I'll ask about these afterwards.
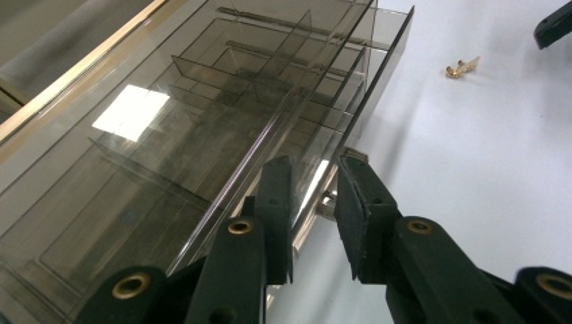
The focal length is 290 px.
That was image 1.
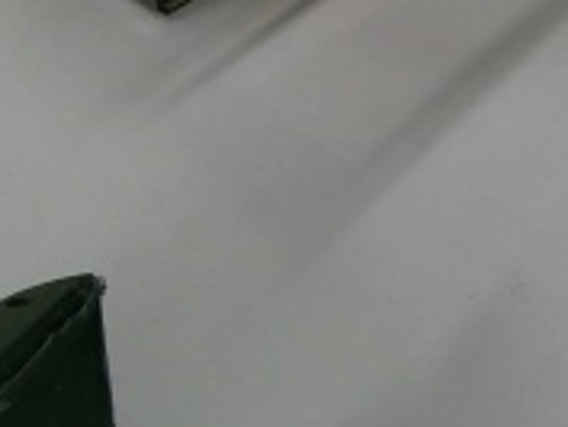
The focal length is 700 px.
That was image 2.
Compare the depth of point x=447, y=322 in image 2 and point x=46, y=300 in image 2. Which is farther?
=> Point x=447, y=322 in image 2
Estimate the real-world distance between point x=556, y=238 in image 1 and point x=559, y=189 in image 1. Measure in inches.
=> Around 1.5 inches
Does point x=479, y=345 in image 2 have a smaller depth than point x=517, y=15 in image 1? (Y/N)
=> Y
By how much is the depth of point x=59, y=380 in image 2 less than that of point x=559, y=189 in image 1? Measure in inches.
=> 4.9 inches
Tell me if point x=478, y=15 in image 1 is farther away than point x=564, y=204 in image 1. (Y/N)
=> Y
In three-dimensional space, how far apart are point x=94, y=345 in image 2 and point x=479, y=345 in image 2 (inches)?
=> Around 4.0 inches
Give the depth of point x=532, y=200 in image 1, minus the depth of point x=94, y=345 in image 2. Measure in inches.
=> 4.5 inches
